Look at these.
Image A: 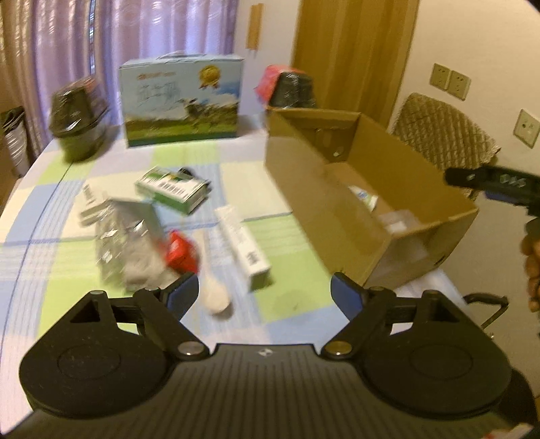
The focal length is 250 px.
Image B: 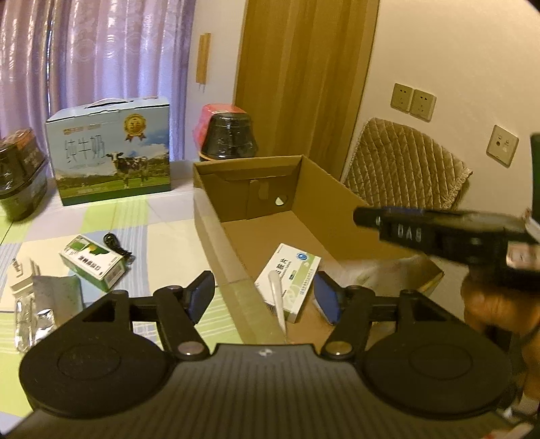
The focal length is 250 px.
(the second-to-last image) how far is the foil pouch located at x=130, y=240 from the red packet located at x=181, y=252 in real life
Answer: roughly 6.4 cm
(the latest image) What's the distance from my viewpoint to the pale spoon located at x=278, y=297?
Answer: roughly 32.0 cm
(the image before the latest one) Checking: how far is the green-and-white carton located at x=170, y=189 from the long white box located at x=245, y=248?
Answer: roughly 16.9 cm
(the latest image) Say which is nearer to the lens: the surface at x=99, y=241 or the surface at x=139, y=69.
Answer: the surface at x=99, y=241
